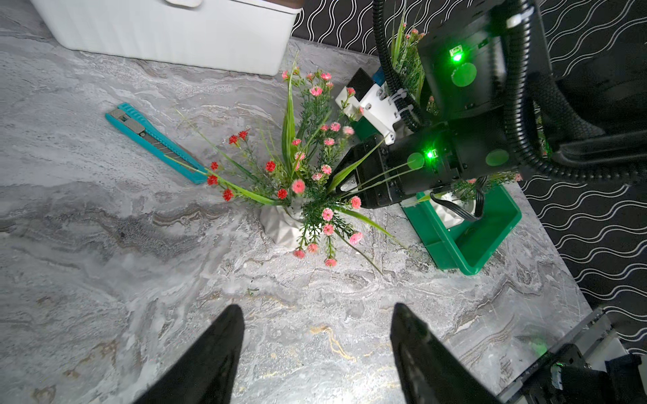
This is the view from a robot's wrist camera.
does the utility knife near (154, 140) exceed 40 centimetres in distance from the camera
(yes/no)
No
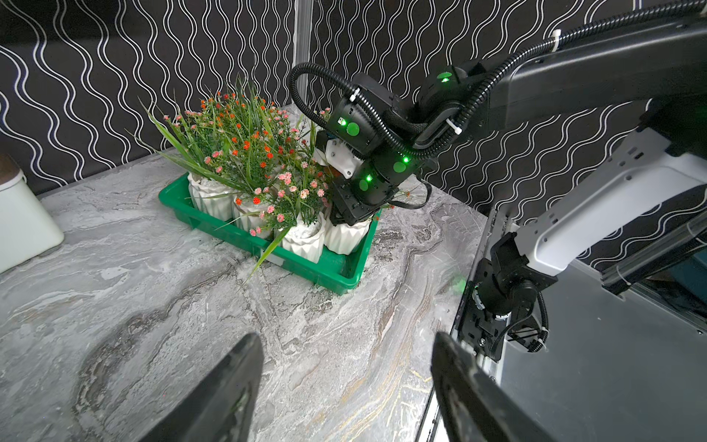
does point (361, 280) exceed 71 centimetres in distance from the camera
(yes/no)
No
